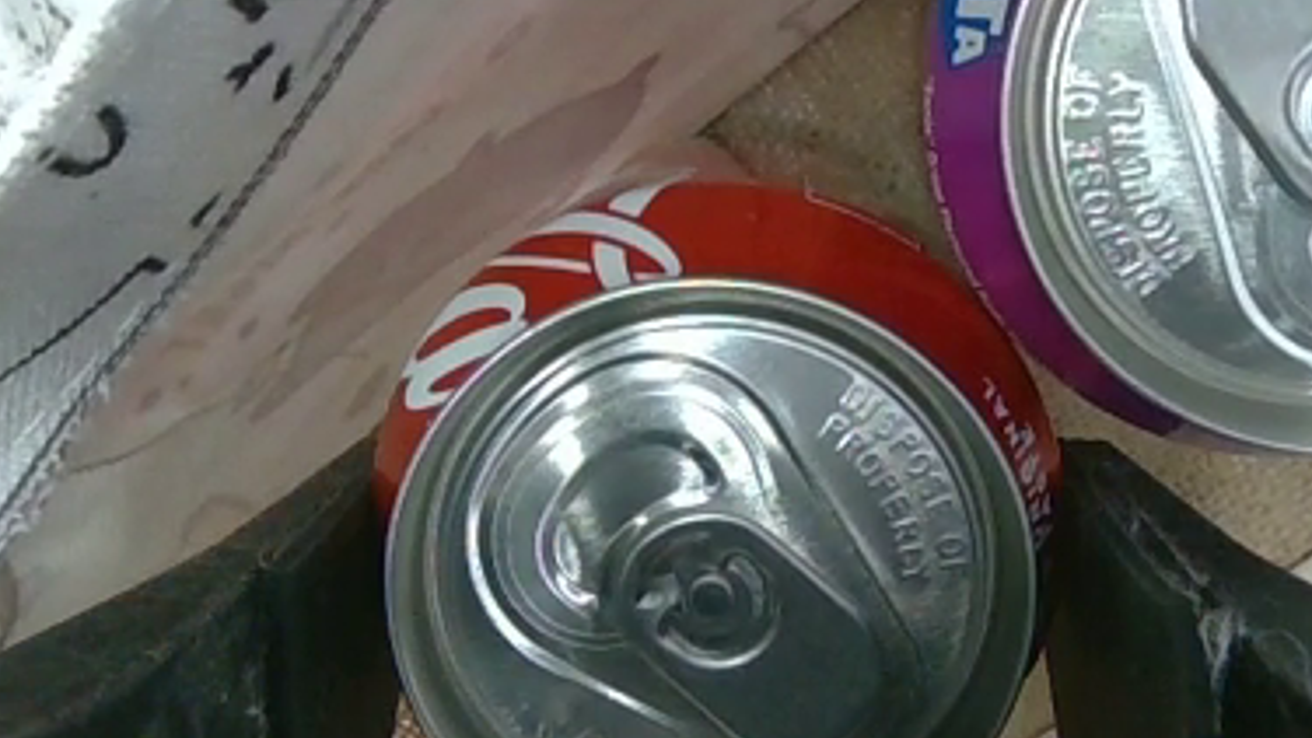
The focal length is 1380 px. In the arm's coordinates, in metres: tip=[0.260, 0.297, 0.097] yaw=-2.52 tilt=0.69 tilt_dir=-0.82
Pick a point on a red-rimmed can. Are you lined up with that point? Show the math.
Red-rimmed can: at (715, 445)
Going straight down, the gripper lands at: (734, 462)
Offset right in the picture ≈ 0.003 m
Offset up in the picture ≈ 0.013 m
Picture right, in the arm's axes = (cos(yaw), sin(yaw)) = (cos(-2.52), sin(-2.52)) = (-0.813, -0.582)
Picture up, in the arm's axes = (-sin(yaw), cos(yaw)) = (0.582, -0.813)
Move = offset right * picture right + offset up * picture up = 0.003 * (-0.813, -0.582) + 0.013 * (0.582, -0.813) = (0.005, -0.012) m
Goal = tip + move = (0.260, 0.297) + (0.005, -0.012) = (0.265, 0.285) m
Length of the move = sqrt(0.005^2 + (-0.012)^2) = 0.013 m
Lined up (within 0.02 m)? 0.013 < 0.02, so yes
